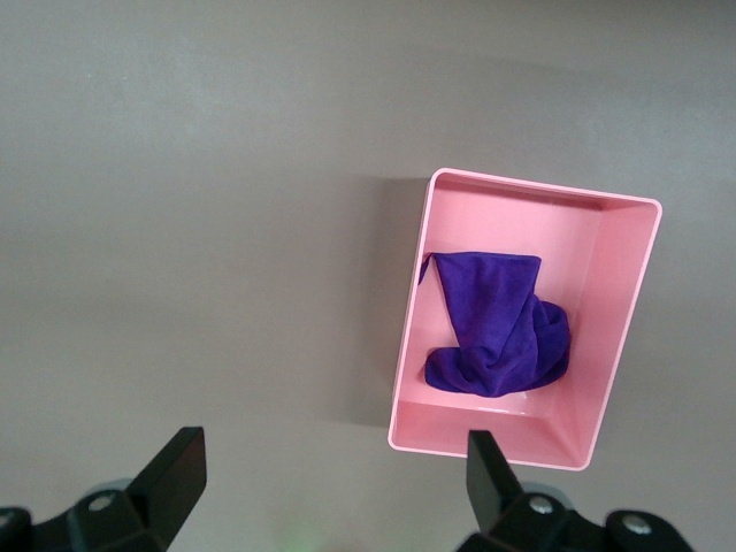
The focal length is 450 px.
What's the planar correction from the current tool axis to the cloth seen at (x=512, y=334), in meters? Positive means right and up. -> +0.190, -0.055
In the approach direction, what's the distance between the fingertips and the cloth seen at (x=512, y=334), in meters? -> 0.383
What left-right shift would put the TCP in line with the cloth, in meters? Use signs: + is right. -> +0.190
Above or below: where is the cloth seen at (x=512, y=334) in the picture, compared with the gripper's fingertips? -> above
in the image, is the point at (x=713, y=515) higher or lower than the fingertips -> lower
